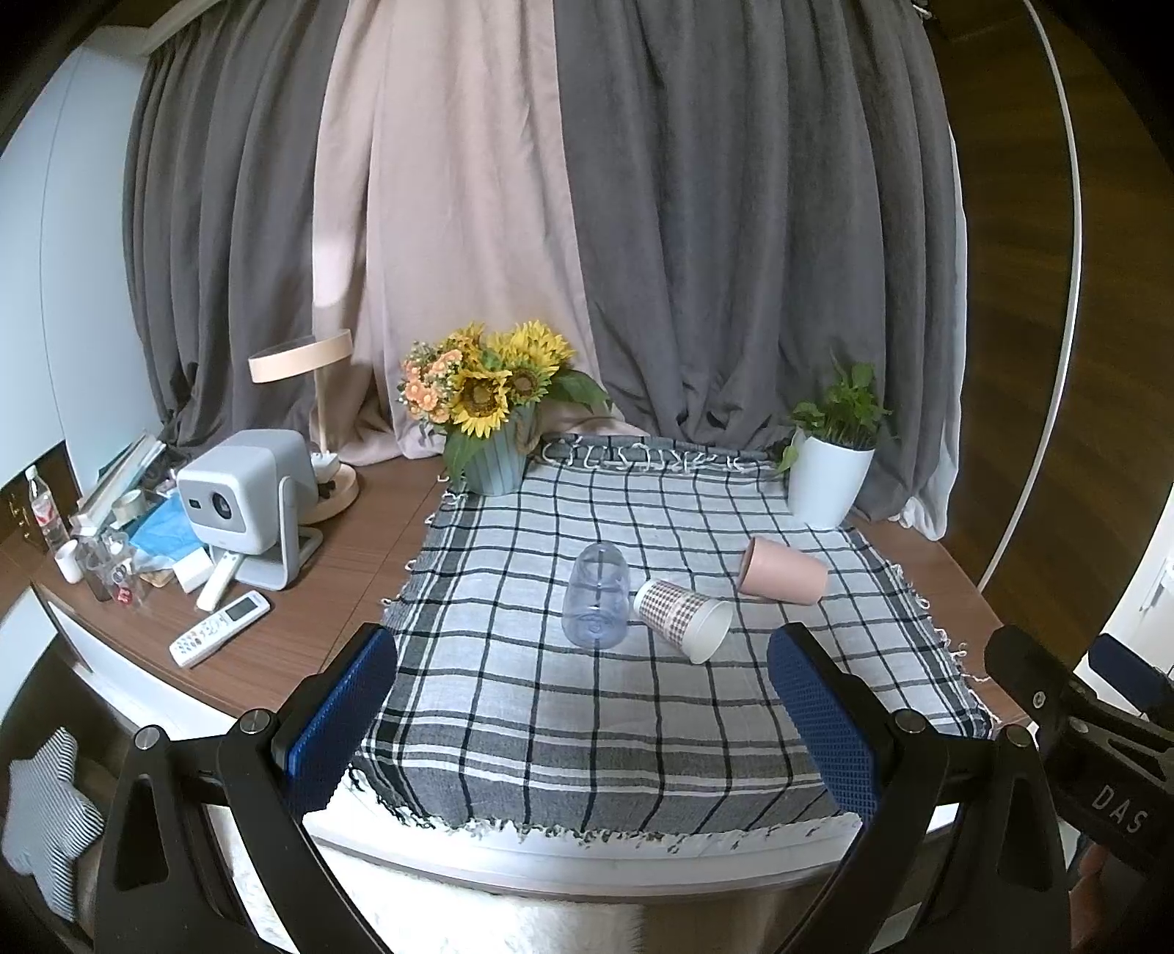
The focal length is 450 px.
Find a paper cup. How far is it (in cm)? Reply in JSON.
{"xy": [690, 621], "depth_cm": 43.1}
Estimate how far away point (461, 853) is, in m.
0.43
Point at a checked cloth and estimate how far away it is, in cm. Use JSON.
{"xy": [499, 720], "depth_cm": 38.3}
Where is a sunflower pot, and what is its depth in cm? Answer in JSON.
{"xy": [495, 472], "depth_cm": 71.6}
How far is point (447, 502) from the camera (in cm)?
71.2
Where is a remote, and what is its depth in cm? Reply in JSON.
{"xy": [210, 634], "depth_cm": 39.6}
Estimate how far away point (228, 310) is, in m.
0.62
